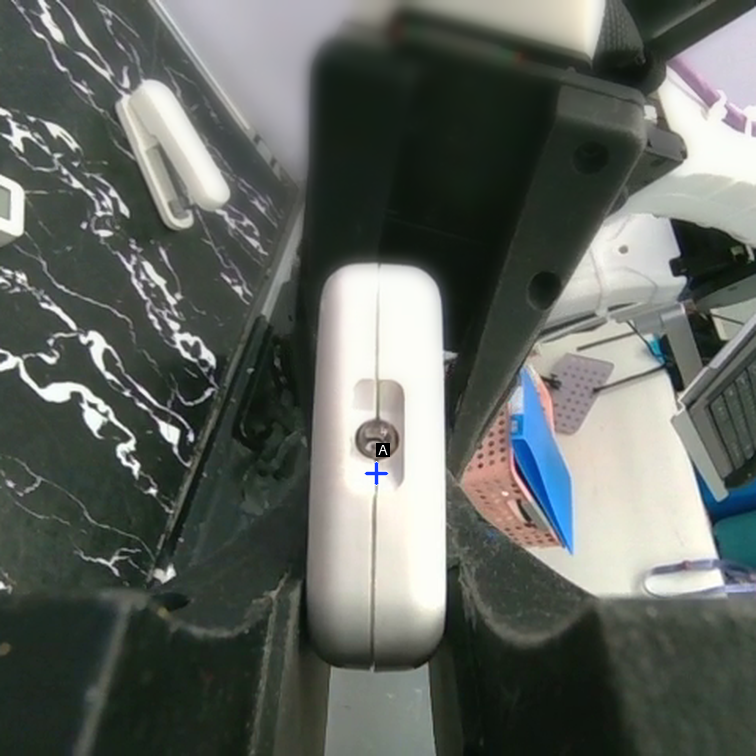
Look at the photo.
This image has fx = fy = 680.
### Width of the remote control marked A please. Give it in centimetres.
Around 1.6 centimeters across.

